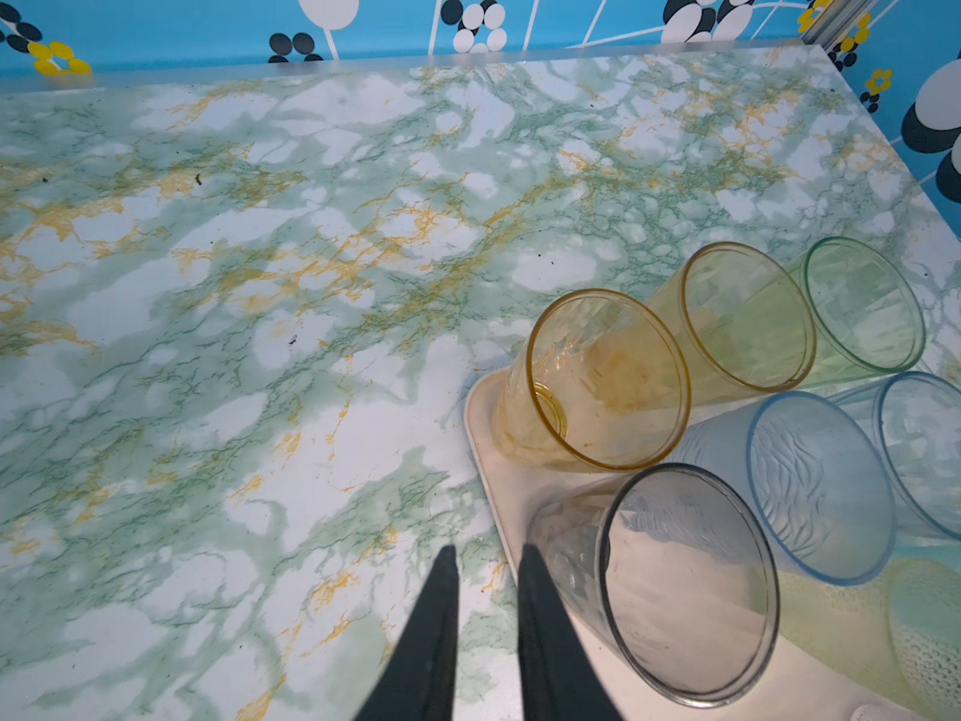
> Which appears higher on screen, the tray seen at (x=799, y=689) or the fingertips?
In the image, the fingertips appear higher than the tray seen at (x=799, y=689).
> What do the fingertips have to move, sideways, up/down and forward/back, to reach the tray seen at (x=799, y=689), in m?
Looks like 0.235m to the right, 0.262m down and 0.093m forward.
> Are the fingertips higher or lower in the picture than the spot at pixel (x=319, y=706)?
The fingertips are higher in the picture.
